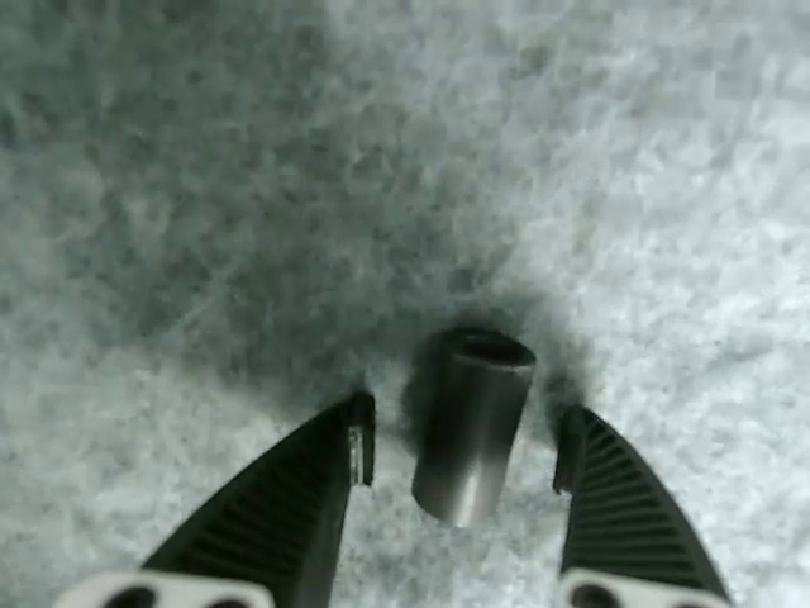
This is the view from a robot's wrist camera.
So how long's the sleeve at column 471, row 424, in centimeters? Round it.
approx. 4 centimeters
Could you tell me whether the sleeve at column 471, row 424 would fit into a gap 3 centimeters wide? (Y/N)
Y
